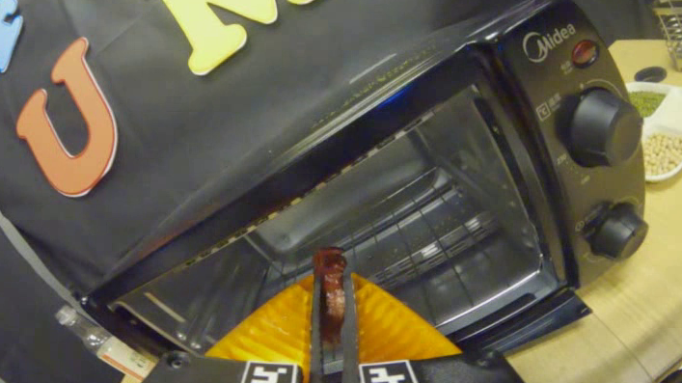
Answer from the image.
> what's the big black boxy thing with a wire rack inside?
a toaster oven
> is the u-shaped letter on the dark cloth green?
no, the u-shaped letter is orange, not green.
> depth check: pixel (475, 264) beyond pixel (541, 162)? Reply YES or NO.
YES
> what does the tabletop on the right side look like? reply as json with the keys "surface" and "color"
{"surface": "wood-look tabletop", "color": "light tan"}
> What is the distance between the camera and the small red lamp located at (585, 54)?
78 mm
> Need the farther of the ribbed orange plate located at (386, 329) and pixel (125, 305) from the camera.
pixel (125, 305)
